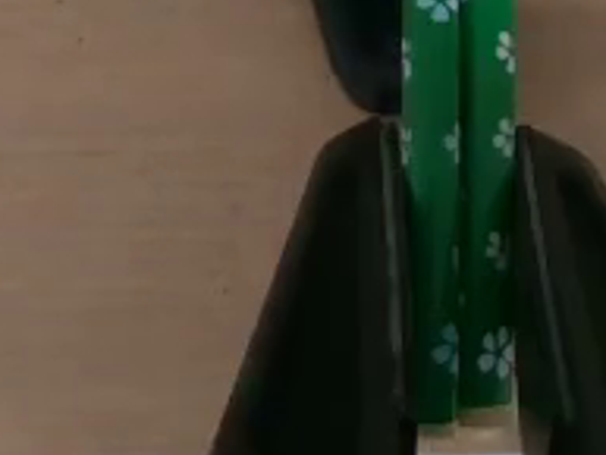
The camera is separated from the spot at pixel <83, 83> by 0.152 m.
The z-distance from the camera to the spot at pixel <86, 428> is 0.153 m.
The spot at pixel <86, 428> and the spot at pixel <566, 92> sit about 0.085 m from each other.
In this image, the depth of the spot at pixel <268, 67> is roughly 0.150 m.
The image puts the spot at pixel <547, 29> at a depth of 0.146 m.
